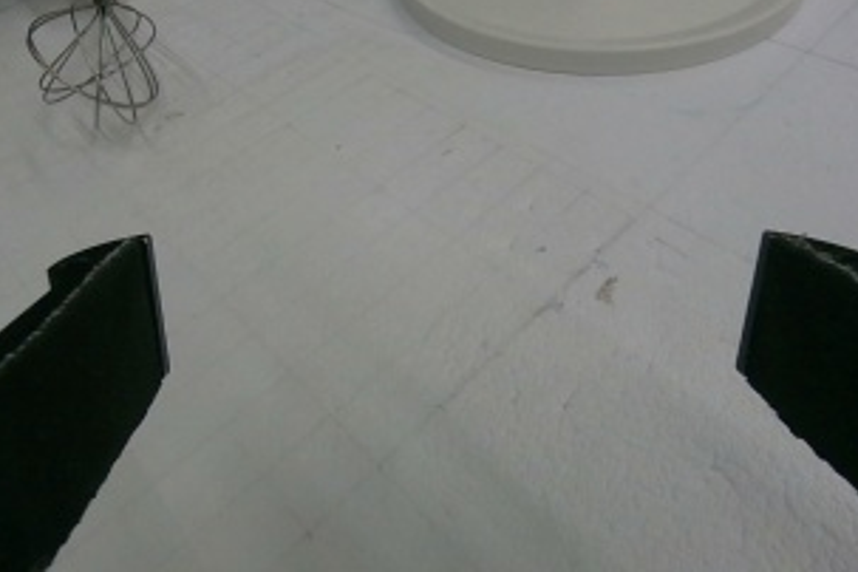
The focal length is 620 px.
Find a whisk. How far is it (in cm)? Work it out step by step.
Position in the image: (100, 69)
Opposite edges: (30, 44), (139, 12)
Span in pixels = sqrt((139 - 30)^2 + (44 - 12)^2) = 114 px
Actual span ≈ 6.1 cm
Depth = focal length * actual span / span in pixels = 620 * 6.1 / 114 = 33.2 cm
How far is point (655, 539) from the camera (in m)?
0.142
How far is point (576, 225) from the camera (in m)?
0.209
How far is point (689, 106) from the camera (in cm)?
24.4
